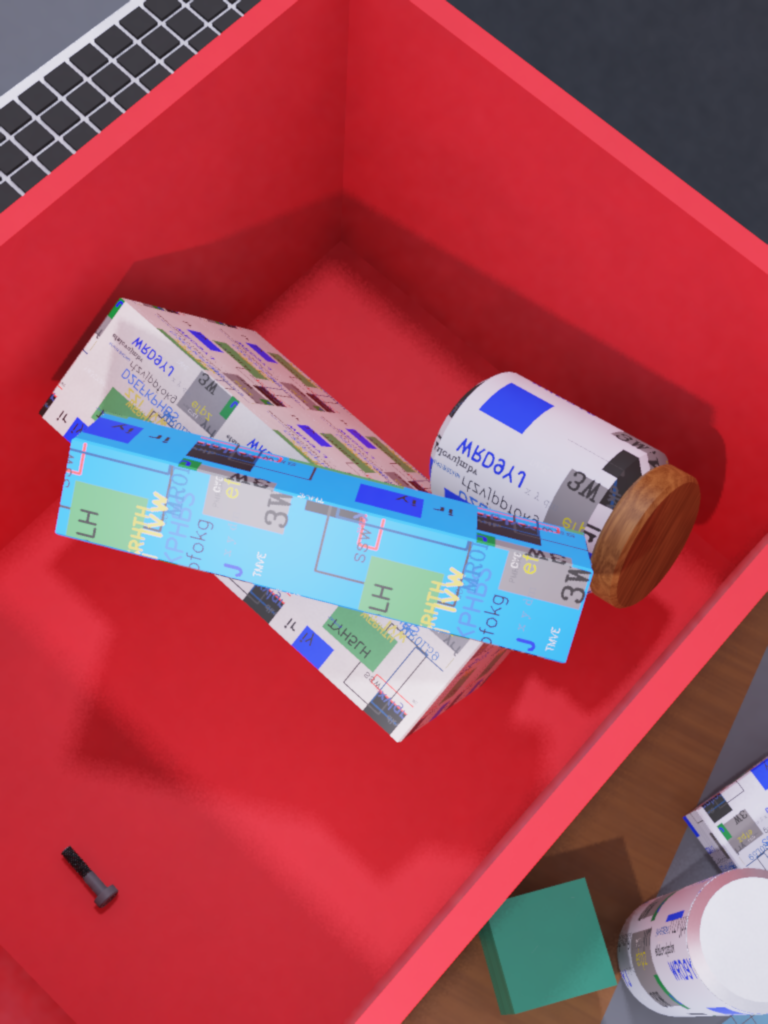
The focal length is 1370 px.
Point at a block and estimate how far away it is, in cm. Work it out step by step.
Pixel: (545, 948)
Edges: (528, 893), (559, 1000)
Size in pixels = sqrt((559 - 528)^2 + (1000 - 893)^2) = 111 px
Actual size ≈ 4.6 cm
Distance from the camera = focal length * actual size / size in pixels = 1370 * 4.6 / 111 = 56.8 cm
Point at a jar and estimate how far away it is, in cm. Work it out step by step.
Pixel: (568, 480)
Edges: (451, 412), (677, 556)
Size in pixels = sqrt((677 - 451)^2 + (556 - 412)^2) = 268 px
Actual size ≈ 12.1 cm
Distance from the camera = focal length * actual size / size in pixels = 1370 * 12.1 / 268 = 61.9 cm
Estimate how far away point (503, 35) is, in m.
1.485
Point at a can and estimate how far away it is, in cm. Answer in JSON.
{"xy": [701, 948], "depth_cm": 51.3}
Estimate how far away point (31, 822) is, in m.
0.644
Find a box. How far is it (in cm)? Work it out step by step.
Pixel: (326, 535)
Edges: (67, 469), (584, 600)
Size in pixels = sqrt((584 - 67)^2 + (600 - 469)^2) = 533 px
Actual size ≈ 19.4 cm
Distance from the camera = focal length * actual size / size in pixels = 1370 * 19.4 / 533 = 49.9 cm
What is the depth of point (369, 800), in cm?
65.6
